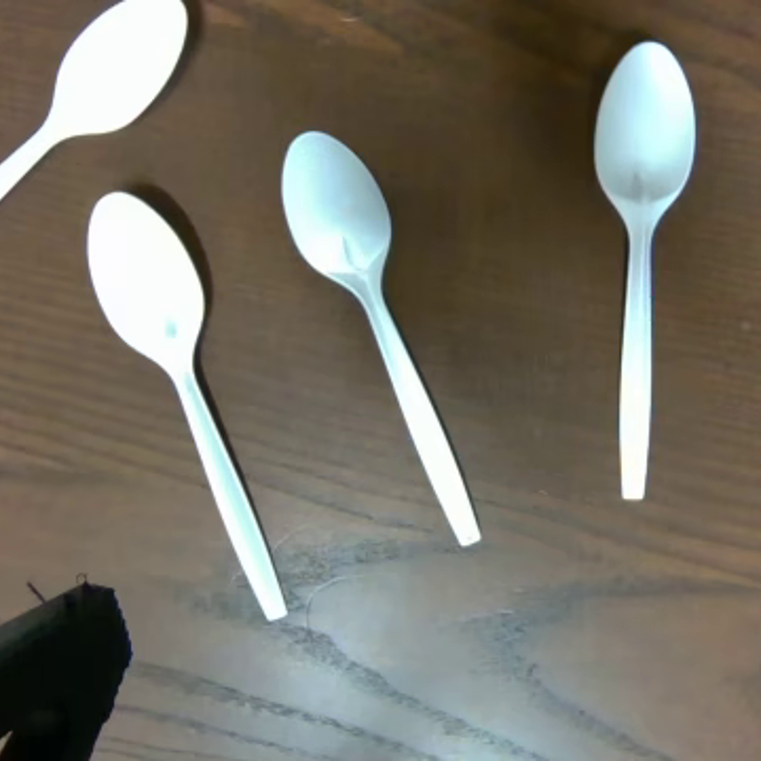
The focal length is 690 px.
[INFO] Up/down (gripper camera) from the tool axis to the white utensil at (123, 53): Up
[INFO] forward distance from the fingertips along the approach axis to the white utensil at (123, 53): 21cm
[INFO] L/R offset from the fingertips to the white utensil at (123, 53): 12cm to the left
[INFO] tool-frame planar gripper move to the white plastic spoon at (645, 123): 8cm to the right / 5cm up
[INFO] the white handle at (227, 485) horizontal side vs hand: Left
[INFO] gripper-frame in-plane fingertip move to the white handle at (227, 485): 8cm to the left / 8cm down
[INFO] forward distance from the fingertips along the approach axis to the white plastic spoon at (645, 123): 20cm
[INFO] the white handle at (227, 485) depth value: 26cm
